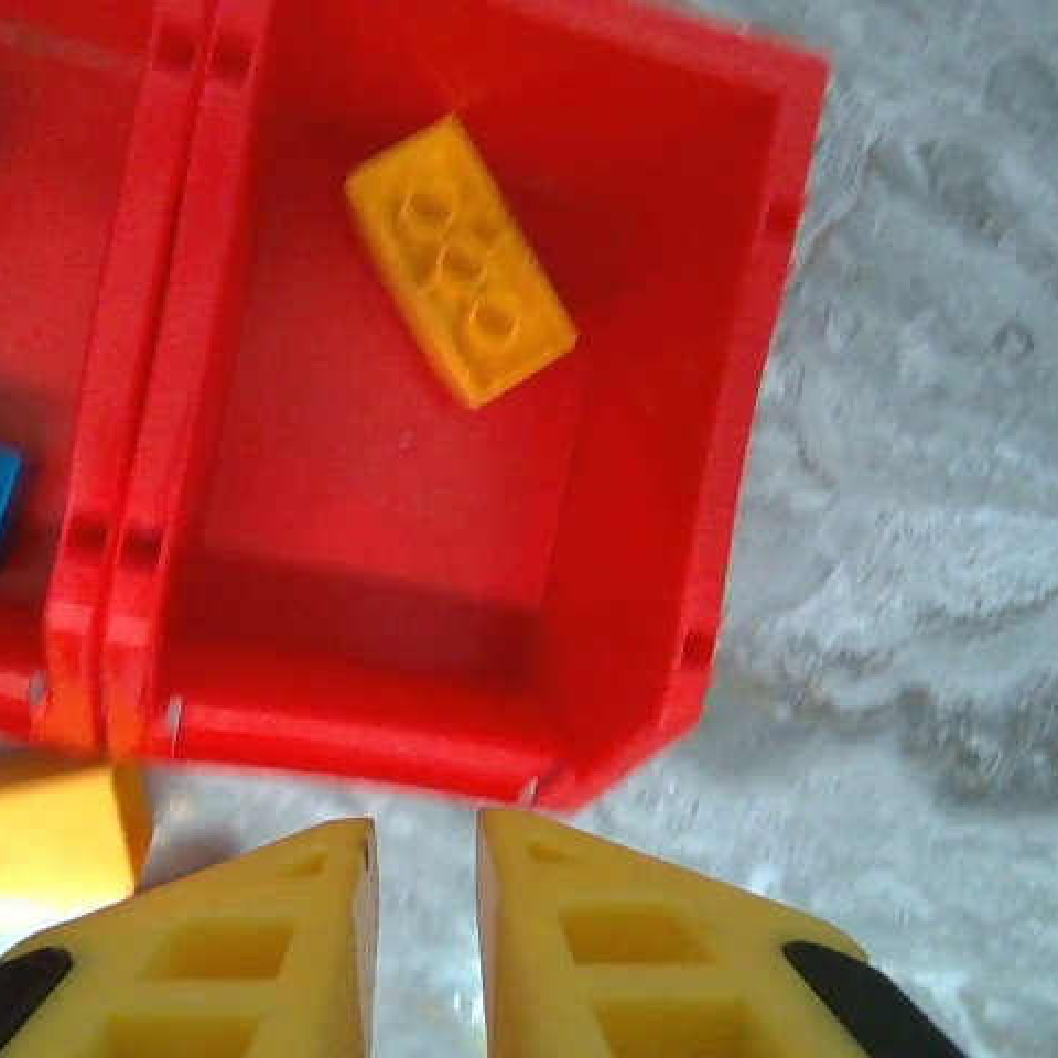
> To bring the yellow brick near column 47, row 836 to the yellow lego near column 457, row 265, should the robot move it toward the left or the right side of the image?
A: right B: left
A: right
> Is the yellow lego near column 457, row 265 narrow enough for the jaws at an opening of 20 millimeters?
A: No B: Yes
A: No
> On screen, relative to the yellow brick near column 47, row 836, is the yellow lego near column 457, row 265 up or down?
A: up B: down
A: up
